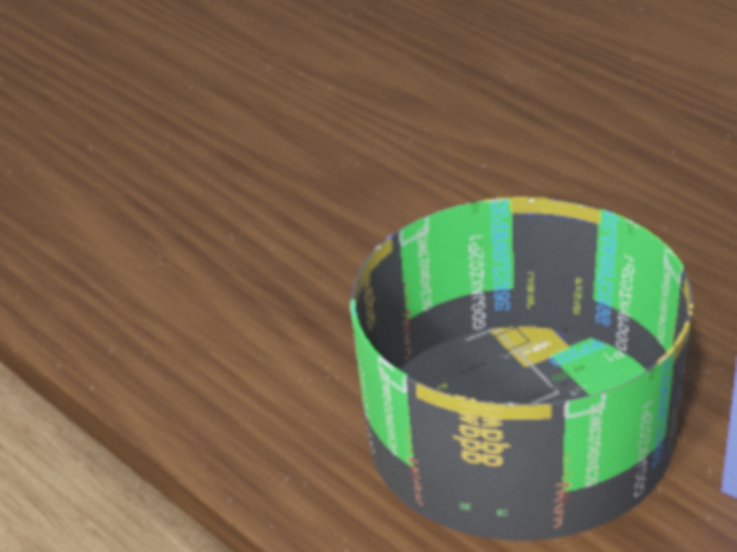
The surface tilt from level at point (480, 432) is 89 degrees.
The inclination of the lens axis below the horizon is 36 degrees.
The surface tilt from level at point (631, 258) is 89 degrees.
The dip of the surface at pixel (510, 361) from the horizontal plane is 0 degrees.
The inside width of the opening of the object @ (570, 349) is 0.185 m.
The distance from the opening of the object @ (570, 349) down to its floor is 0.096 m.
